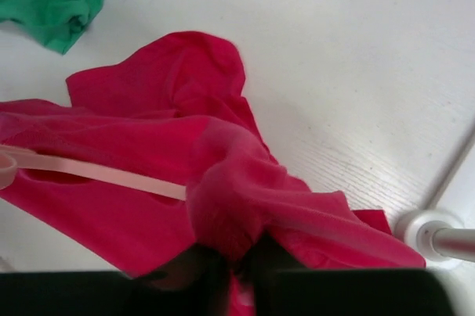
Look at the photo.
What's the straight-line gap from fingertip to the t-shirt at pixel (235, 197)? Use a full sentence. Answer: Measured at the fingertips, my distance to the t-shirt at pixel (235, 197) is 1.5 in.
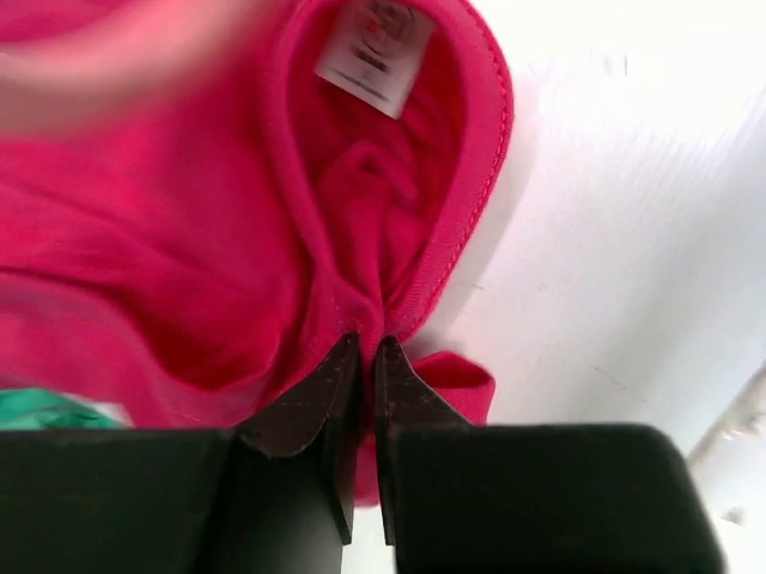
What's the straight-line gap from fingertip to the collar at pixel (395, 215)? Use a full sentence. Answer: Measured at the fingertips, my distance to the collar at pixel (395, 215) is 1.9 in.
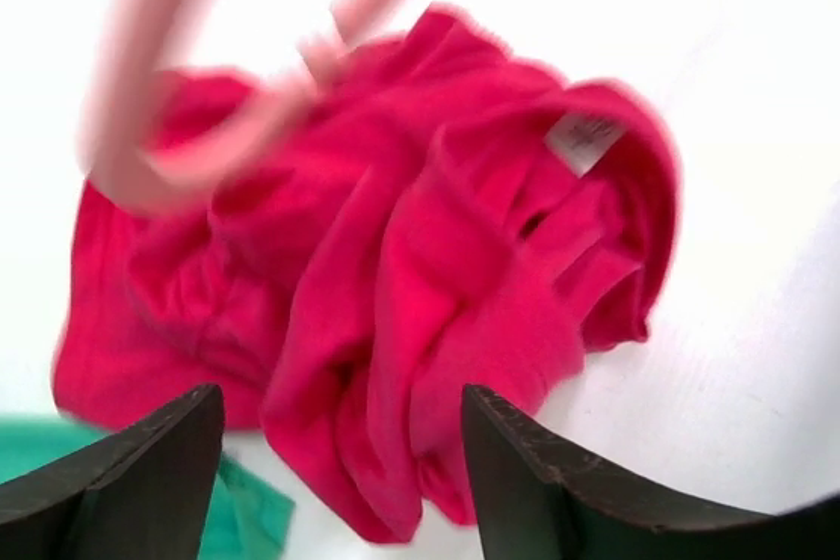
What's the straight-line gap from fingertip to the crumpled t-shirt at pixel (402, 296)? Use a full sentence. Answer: Measured at the fingertips, my distance to the crumpled t-shirt at pixel (402, 296) is 2.1 in.
